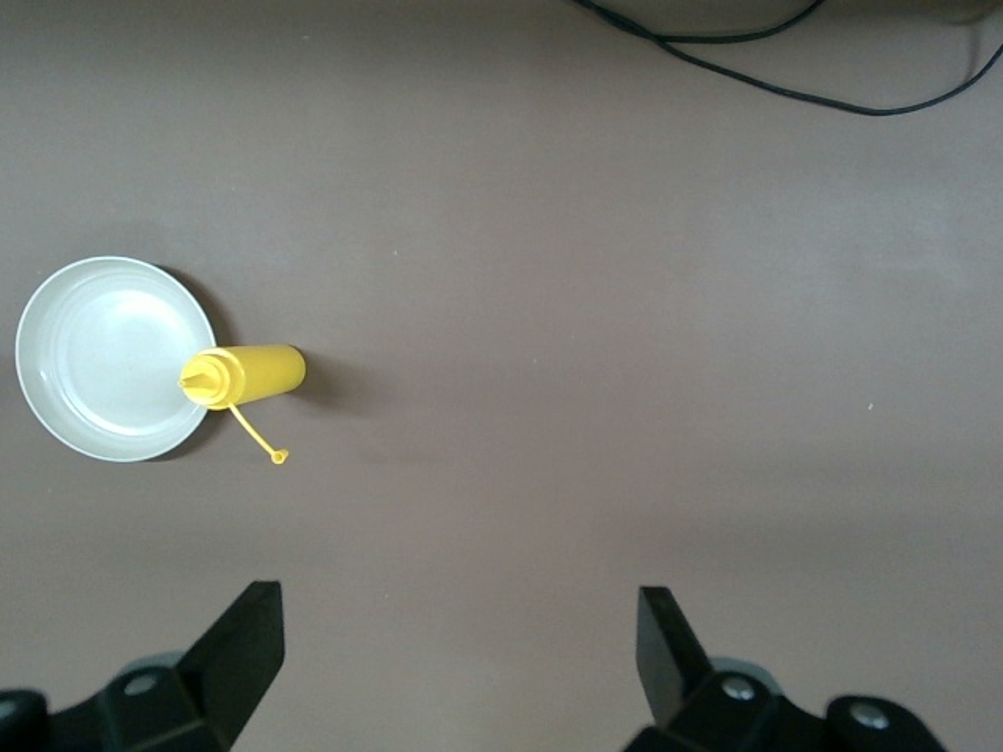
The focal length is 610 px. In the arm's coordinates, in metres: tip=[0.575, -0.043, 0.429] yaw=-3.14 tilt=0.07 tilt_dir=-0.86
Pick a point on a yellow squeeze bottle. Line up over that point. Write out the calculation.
Yellow squeeze bottle: pixel (224, 376)
Going straight down, the gripper lands at: (510, 411)
Gap right in the picture ~ -0.207 m
Gap up in the picture ~ 0.045 m
Picture right, in the arm's axes = (cos(yaw), sin(yaw)) = (cos(-3.14), sin(-3.14)) = (-1.000, -0.002)
Picture up, in the arm's axes = (-sin(yaw), cos(yaw)) = (0.002, -1.000)
Move = gap right * picture right + gap up * picture up = -0.207 * (-1.000, -0.002) + 0.045 * (0.002, -1.000) = (0.207, -0.045) m
New position = tip + move = (0.575, -0.043) + (0.207, -0.045) = (0.782, -0.088) m
Distance to move = sqrt(0.207**2 + (-0.045)**2) = 0.212 m
Already lined up (within 0.02 m)? 0.212 >= 0.02, so no
